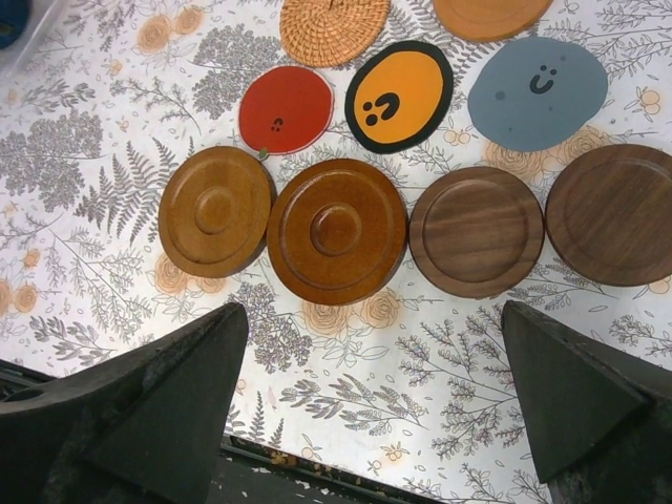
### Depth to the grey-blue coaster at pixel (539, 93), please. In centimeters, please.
Close to 30.0cm.

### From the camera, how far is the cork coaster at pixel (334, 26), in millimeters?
The depth is 373mm.

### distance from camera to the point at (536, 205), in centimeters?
Depth: 28.5cm.

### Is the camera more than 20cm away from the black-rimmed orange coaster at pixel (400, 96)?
Yes

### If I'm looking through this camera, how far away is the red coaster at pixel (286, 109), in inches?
Depth: 14.9in.

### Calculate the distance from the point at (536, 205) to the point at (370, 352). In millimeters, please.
150mm or so.

